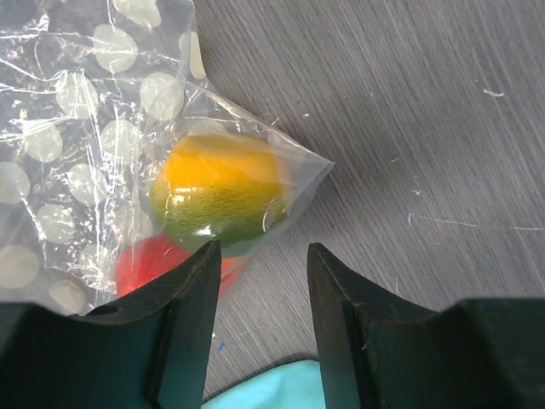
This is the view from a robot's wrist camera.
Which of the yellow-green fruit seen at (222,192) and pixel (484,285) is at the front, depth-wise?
the yellow-green fruit seen at (222,192)

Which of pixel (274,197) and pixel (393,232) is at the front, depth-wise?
pixel (274,197)

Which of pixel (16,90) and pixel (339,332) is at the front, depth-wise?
pixel (339,332)

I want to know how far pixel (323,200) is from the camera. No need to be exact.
about 9 inches

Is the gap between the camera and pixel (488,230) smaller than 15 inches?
yes

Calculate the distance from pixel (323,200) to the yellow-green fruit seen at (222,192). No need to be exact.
about 4 inches

